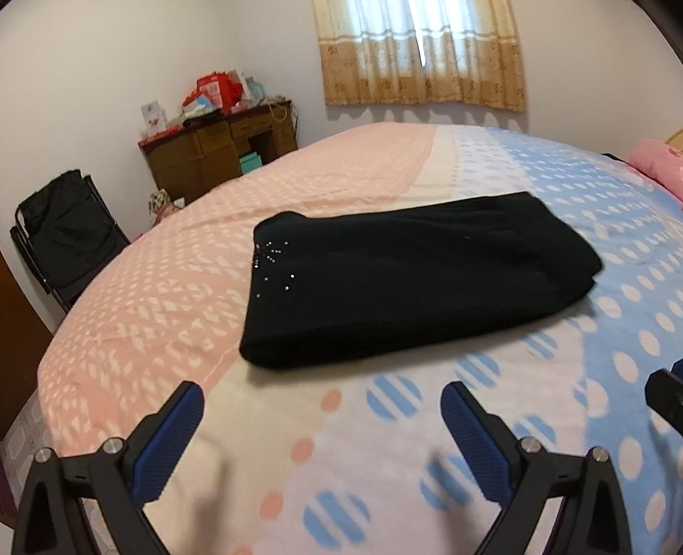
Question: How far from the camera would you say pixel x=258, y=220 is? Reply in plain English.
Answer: The depth is 34.3 centimetres.

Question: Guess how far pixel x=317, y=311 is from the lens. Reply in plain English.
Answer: It's about 15.8 centimetres away.

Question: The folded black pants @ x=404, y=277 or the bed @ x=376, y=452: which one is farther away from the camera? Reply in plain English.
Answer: Farther: the folded black pants

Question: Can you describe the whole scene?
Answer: A folded black garment with small shiny dots lies on a bed covered with a pink, cream and blue patterned sheet. Behind the bed are a wooden desk with items piled on it, a black folded chair and a window with beige and brown curtains. Gripper jaws with blue pads reach in from the bottom of the view.

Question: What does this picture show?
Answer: It shows a folded black piece of clothing on a bed in a bedroom, with robot gripper jaws in the foreground.

